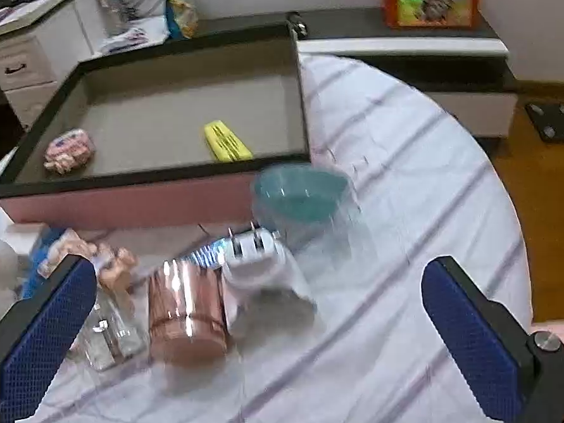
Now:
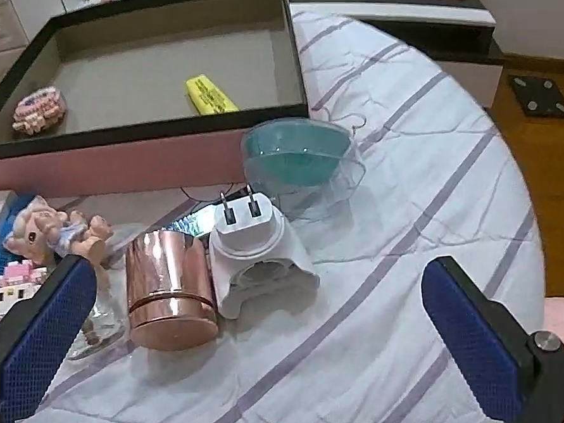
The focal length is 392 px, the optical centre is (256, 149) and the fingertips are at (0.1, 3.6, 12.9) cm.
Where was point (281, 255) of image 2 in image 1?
[283, 284]
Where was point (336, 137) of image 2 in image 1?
[334, 180]
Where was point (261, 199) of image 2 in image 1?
[265, 236]
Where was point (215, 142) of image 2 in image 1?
[228, 183]
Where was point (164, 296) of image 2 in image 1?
[180, 317]
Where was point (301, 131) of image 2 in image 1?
[303, 175]
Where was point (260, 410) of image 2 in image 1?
[261, 417]
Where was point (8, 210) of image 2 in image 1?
[42, 241]
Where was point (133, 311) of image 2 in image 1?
[153, 330]
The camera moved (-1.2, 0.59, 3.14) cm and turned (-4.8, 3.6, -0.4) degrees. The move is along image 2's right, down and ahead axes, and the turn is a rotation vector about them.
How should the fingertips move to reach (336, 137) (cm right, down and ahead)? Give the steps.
Same point in image 1: (334, 180)
Lens distortion: small
With the camera's turn undone = (334, 180) rotated by (4.8, -3.6, 0.4) degrees = (308, 147)
Parallax in x = 308 - 336 = -28 px
Pixels from centre = 308 - 256 = 52 px
Depth = (focal length * move right - pixels from centre * move ahead) / parallax = (392 * (-1.2) - 52 * 3.14) / (-28) = (-470.4 - 163.28) / (-28) = -633.68 / (-28) = 22.6 cm
Right of the camera = (x - centre x) * depth / focal length = (336 - 256) * 22.6 / 392 = 4.6 cm
Down from the camera = (y - centre y) * depth / focal length = (137 - 149) * 22.6 / 392 = -0.7 cm
From the fingertips = (right, down, depth) - fingertips = (4.6, -0.7, 22.6) - (0.1, 3.6, 12.9) = (4.5, -4.3, 9.7) cm
Between the fingers? no
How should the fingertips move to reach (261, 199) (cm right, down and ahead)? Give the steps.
Same point in image 1: (265, 236)
Lens distortion: small
With the camera's turn undone = (265, 236) rotated by (4.8, -3.6, 0.4) degrees = (240, 202)
Parallax in x = 240 - 261 = -21 px
Pixels from centre = 240 - 256 = -16 px
Depth = (focal length * move right - pixels from centre * move ahead) / parallax = (392 * (-1.2) - (-16) * 3.14) / (-21) = (-470.4 - (-50.24)) / (-21) = -420.16 / (-21) = 20.0 cm
Right of the camera = (x - centre x) * depth / focal length = (261 - 256) * 20.0 / 392 = 0.3 cm
Down from the camera = (y - centre y) * depth / focal length = (199 - 149) * 20.0 / 392 = 2.6 cm
From the fingertips = (right, down, depth) - fingertips = (0.3, 2.6, 20.0) - (0.1, 3.6, 12.9) = (0.2, -1.0, 7.1) cm
Between the fingers? no
